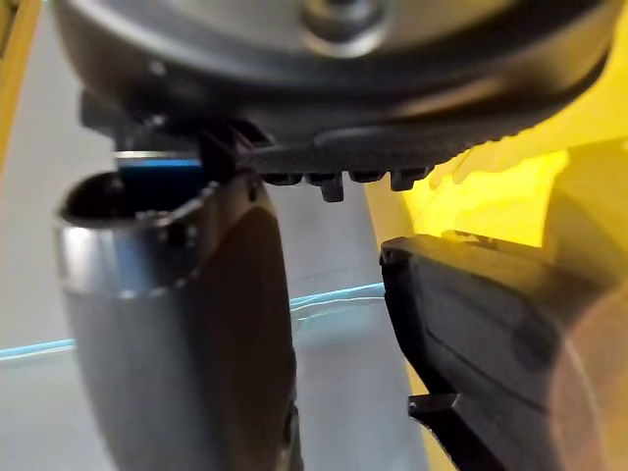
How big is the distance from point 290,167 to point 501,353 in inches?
3.66

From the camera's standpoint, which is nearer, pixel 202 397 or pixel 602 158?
pixel 202 397

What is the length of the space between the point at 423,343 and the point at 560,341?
7.1 cm

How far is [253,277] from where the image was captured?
0.224 ft

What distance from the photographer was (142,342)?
5.0 centimetres

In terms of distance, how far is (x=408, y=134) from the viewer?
0.060m

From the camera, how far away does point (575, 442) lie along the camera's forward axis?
0.088m

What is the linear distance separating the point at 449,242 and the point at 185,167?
0.447 ft

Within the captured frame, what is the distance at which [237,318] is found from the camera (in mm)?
63

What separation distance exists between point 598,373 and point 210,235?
4.46 inches

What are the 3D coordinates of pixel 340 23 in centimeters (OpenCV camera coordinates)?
(0.3, -3.5, 4.6)

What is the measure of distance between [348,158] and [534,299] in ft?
0.230

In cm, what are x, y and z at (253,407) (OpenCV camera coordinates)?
(-1.5, 3.8, 7.0)

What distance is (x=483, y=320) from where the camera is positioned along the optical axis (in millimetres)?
107

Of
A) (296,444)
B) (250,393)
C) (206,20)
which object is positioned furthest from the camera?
(296,444)

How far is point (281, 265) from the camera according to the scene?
0.085m

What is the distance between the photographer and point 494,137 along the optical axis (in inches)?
2.58

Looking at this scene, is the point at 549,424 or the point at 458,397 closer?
the point at 549,424

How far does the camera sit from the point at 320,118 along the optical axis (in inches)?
2.22

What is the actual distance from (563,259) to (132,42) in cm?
18.5

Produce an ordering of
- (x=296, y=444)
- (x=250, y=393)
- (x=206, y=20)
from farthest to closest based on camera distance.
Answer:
(x=296, y=444) → (x=250, y=393) → (x=206, y=20)

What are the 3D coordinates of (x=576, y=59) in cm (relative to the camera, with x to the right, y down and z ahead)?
(4.6, -3.3, 5.1)
